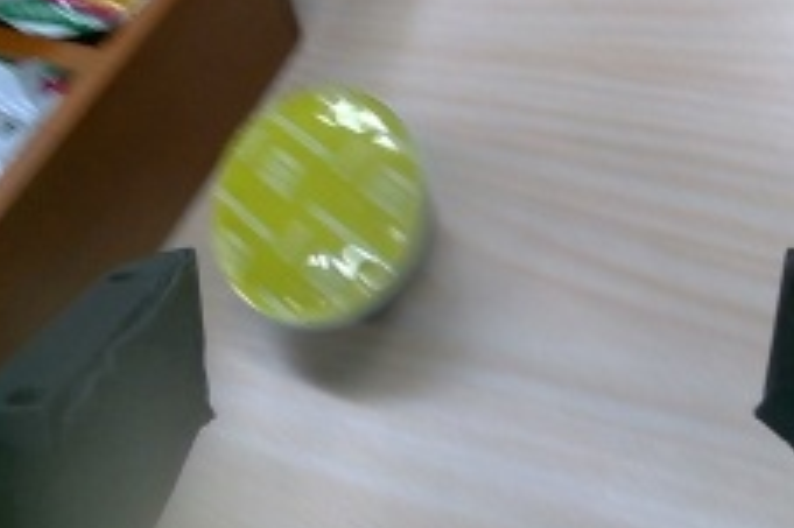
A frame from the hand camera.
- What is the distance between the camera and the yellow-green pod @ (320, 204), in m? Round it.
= 0.17
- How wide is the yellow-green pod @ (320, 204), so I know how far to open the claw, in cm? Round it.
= 5
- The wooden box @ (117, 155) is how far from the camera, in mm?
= 181
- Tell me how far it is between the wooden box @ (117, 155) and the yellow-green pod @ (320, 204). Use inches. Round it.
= 2
